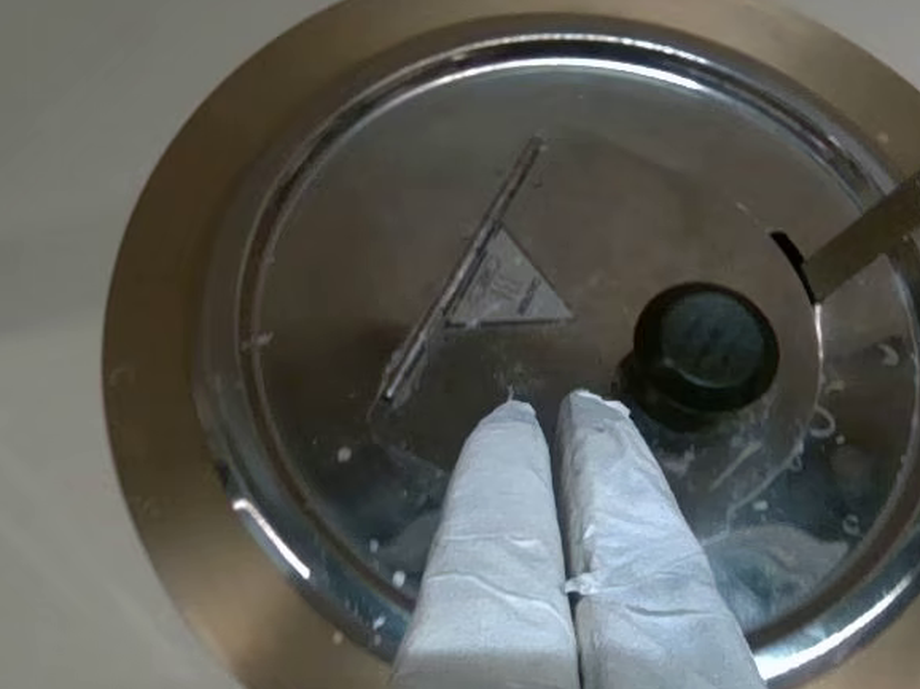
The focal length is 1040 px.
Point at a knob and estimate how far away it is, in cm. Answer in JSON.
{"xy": [705, 352], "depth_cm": 30.6}
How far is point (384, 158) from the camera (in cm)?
35.3
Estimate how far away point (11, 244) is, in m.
0.34
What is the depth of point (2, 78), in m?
0.36
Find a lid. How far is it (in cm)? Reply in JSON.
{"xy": [422, 196], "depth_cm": 34.8}
